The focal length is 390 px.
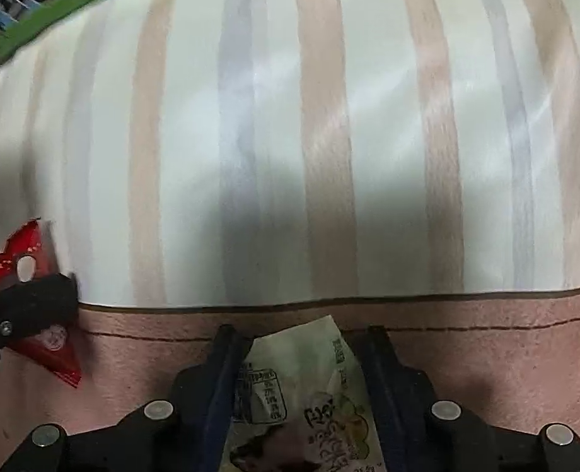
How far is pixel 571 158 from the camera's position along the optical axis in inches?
3.67

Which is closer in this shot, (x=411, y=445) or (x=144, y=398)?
(x=411, y=445)

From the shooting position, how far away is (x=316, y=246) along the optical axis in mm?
115

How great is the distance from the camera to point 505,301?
101 mm

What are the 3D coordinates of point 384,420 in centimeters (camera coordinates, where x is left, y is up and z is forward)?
(-2.1, -4.1, 7.8)

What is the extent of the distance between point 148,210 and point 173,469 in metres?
0.090

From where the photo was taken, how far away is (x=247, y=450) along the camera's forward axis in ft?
0.341

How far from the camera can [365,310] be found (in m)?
0.111

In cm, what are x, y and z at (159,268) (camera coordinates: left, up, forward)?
(4.5, -1.1, 12.9)

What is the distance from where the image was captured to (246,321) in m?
0.121

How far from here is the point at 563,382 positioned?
0.094m

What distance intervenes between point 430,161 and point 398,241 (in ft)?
0.082

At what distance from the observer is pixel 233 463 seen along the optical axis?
0.105 metres

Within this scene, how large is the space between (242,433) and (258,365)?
0.072 ft

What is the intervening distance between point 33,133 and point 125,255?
0.089 meters

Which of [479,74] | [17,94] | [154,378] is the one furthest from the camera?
[17,94]

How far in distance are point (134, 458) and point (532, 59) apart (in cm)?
14.7

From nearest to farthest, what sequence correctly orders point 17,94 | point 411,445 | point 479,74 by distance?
1. point 411,445
2. point 479,74
3. point 17,94

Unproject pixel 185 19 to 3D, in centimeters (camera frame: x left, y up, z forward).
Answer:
(4.0, 8.3, 12.9)

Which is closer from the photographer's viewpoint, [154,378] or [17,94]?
[154,378]

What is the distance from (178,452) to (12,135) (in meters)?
0.183

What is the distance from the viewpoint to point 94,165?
139 mm

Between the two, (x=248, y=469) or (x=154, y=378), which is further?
(x=154, y=378)
